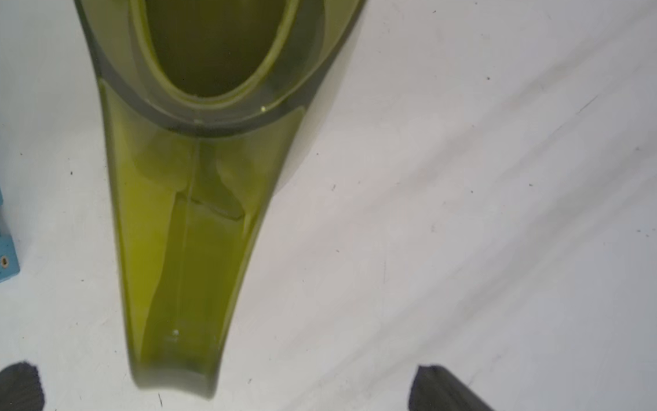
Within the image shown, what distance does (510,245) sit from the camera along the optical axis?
0.828 ft

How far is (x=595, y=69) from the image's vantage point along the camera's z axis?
0.861 ft

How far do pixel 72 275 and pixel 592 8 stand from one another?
1.086 feet

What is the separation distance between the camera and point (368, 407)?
0.236 m

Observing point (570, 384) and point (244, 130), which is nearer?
point (244, 130)

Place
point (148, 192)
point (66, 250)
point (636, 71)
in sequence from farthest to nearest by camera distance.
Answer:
point (636, 71) → point (66, 250) → point (148, 192)

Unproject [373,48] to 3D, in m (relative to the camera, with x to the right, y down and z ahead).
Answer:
(0.024, -0.085, 0.231)

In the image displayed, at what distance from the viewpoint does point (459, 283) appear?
0.246m

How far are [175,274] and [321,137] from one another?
15.5 cm

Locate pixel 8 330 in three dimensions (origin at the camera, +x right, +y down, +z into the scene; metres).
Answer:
(-0.176, 0.066, 0.186)

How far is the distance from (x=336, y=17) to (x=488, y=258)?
193mm

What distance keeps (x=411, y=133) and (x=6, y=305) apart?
0.808 feet

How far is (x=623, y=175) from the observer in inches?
10.52

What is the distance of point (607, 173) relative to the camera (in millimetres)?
265

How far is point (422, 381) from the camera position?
10.6 cm

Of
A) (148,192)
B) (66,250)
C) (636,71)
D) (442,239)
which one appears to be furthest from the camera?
(636,71)

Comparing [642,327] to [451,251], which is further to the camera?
[642,327]

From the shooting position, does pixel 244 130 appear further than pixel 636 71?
No

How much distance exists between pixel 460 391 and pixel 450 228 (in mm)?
155

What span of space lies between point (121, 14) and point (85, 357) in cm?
19.0

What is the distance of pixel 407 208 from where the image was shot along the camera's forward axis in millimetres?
238

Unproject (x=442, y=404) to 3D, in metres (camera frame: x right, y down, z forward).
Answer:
(0.023, 0.039, 0.098)

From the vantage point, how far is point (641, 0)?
268 millimetres
